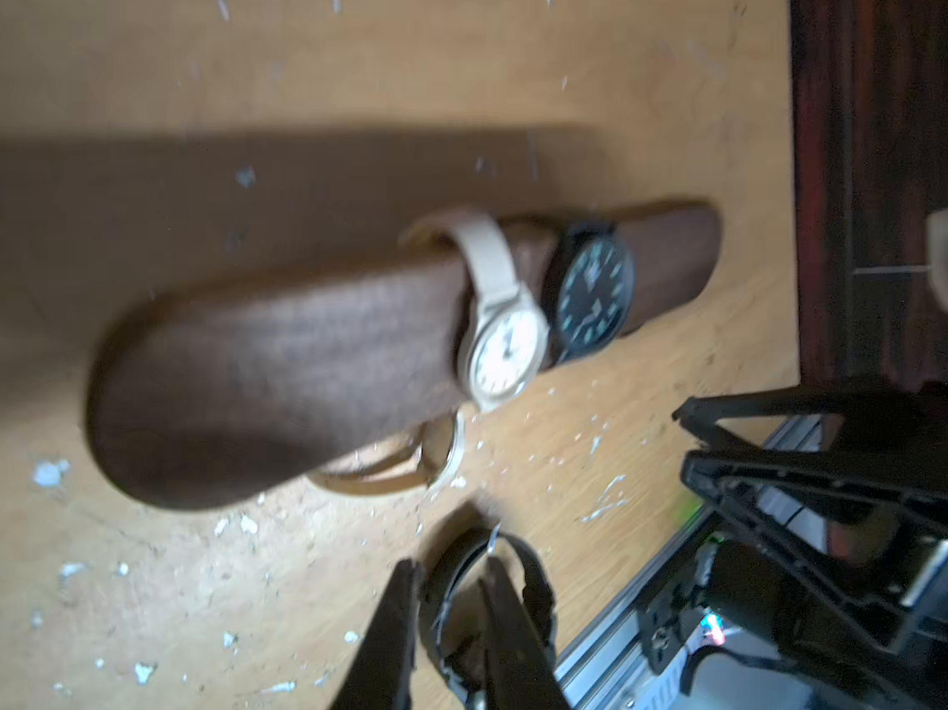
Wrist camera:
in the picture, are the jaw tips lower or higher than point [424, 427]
In the picture, the jaw tips appear lower than point [424, 427].
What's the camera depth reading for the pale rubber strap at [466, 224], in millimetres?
120 mm or so.
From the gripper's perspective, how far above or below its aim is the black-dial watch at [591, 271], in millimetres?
About 45 mm up.
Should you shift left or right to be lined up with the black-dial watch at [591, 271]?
Right!
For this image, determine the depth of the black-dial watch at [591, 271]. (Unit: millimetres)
Depth: 138 mm.
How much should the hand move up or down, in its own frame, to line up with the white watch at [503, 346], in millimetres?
The up/down offset of the white watch at [503, 346] from the tool axis, in the gripper's frame, is 30 mm up.
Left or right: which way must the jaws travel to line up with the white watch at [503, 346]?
Right, no doubt.
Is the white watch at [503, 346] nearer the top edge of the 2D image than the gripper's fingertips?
Yes.
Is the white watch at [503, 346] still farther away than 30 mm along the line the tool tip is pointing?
Yes
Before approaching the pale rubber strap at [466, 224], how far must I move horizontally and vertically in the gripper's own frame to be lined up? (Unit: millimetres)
Aligning the claw with the pale rubber strap at [466, 224] in the gripper frame takes 7 mm right and 61 mm up.
